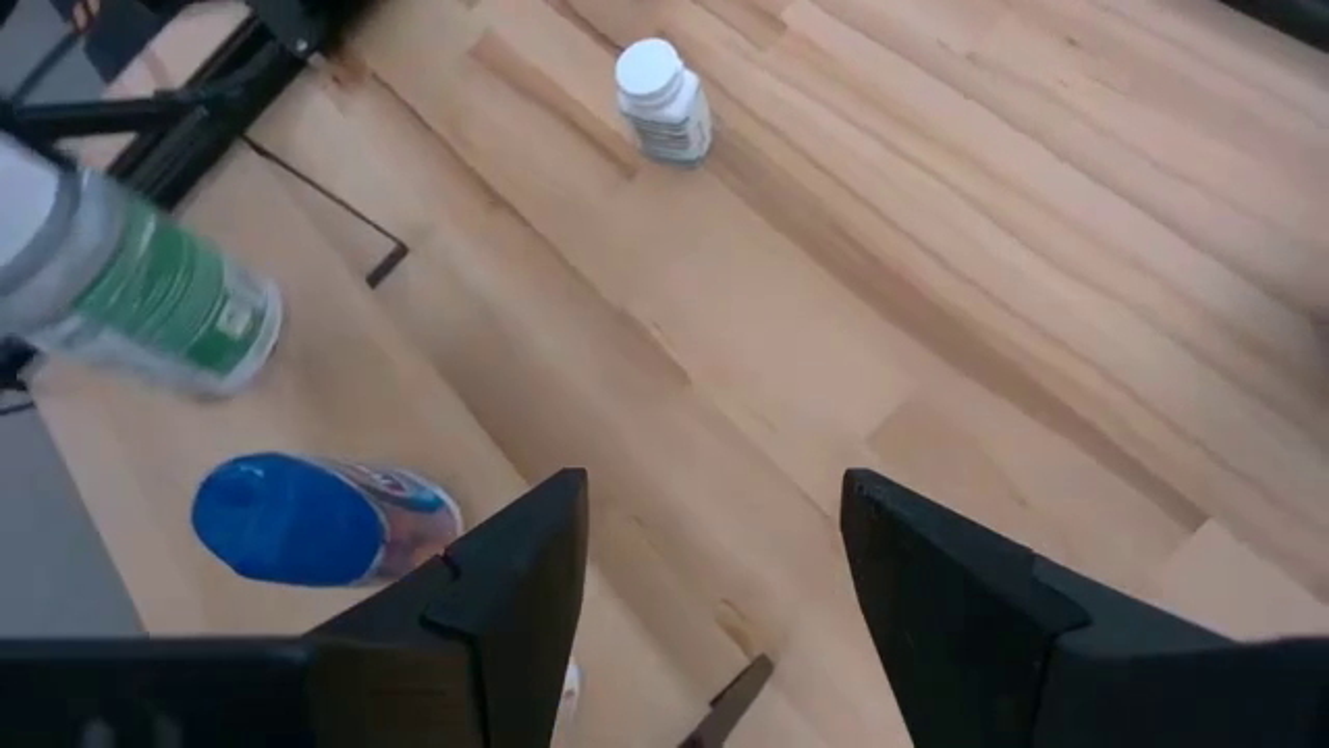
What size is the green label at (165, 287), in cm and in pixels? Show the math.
Physical size ≈ 6.2 cm
Edges: (113, 259), (257, 338)
Size in the image = √((257 - 113)² + (338 - 259)²) = 164 px
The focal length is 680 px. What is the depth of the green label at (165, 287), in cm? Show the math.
Distance = focal length · physical size / size in the image = 680 · 6.2 / 164 = 25.7 cm
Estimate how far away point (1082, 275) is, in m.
0.392
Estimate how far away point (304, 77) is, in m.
0.606
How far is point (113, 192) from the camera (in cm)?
23.9
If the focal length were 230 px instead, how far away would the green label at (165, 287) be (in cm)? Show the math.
Distance = focal length · physical size / size in the image = 230 · 6.2 / 164 = 8.7 cm
